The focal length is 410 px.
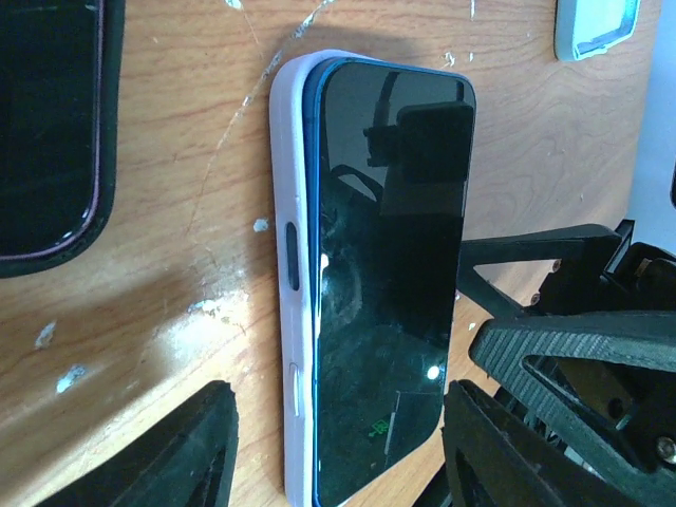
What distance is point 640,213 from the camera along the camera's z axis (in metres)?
0.56

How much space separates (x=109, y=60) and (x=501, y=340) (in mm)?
122

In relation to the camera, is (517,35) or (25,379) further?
(517,35)

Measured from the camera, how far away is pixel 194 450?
6.9 cm

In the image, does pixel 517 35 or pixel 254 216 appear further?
pixel 517 35

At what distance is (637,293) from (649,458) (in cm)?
7.0

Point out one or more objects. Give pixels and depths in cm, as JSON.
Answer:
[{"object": "lilac phone case", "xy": [287, 264], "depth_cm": 11.3}]

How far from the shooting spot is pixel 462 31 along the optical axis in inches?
6.66

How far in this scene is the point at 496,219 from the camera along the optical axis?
0.764ft

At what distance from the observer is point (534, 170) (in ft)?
0.86

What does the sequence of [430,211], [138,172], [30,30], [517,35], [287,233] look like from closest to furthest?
[30,30], [138,172], [287,233], [430,211], [517,35]

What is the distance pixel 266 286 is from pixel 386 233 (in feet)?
0.13

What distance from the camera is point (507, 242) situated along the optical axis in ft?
0.60

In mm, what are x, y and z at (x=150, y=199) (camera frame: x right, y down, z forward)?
(-41, -12, 91)

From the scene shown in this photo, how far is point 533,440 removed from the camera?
0.209 feet

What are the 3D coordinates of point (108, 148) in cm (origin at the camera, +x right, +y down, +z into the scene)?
(-3.9, -1.8, 7.1)

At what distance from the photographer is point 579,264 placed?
7.34 inches

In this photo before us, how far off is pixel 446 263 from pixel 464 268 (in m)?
0.04
